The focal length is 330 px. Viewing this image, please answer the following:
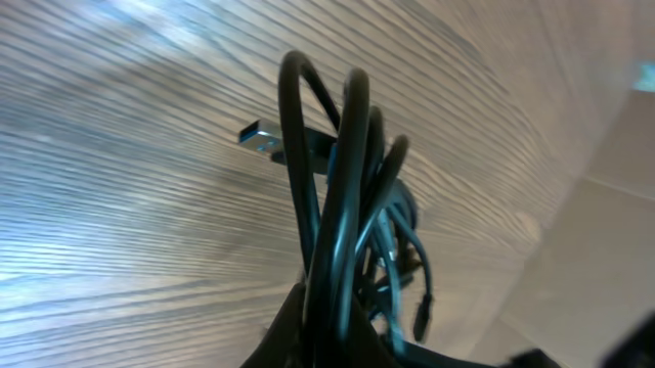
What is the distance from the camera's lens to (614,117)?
2.377 ft

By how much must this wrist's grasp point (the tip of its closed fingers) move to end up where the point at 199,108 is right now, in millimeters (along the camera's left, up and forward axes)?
(78, 80, 106)

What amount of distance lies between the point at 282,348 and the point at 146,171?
0.574ft

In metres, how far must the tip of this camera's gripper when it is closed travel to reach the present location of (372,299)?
0.056

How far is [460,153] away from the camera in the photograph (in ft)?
1.318

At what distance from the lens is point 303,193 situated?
8.3 centimetres

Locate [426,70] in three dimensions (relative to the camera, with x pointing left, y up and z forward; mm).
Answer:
(-90, 106, 306)

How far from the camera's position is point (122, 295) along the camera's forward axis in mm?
221

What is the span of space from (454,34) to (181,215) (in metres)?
0.283

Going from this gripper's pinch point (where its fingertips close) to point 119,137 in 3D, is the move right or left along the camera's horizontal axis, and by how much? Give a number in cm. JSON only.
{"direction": "left", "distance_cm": 11.5}

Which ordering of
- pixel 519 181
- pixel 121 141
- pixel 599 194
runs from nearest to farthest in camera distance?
1. pixel 121 141
2. pixel 519 181
3. pixel 599 194

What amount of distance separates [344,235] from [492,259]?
2.121 ft

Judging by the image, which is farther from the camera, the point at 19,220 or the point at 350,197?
the point at 19,220

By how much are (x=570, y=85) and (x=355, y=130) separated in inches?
23.10

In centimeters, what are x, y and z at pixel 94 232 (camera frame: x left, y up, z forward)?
(13.8, -2.8, 19.5)

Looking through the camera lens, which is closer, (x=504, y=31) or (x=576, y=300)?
(x=504, y=31)

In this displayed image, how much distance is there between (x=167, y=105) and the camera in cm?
19.0

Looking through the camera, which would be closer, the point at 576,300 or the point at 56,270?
the point at 56,270

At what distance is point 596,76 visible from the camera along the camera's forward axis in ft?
1.838

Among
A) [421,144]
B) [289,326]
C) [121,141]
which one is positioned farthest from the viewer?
[421,144]

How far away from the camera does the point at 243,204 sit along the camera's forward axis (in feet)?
0.815

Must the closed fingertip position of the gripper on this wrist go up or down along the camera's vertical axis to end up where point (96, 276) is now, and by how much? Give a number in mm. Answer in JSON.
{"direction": "down", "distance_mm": 24}

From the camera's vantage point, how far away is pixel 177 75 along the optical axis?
187 millimetres

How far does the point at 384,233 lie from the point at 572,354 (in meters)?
0.821

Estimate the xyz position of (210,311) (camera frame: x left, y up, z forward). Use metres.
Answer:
(0.097, -0.104, 0.272)

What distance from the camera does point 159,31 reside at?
0.173 m

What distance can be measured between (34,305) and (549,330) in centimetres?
89.8
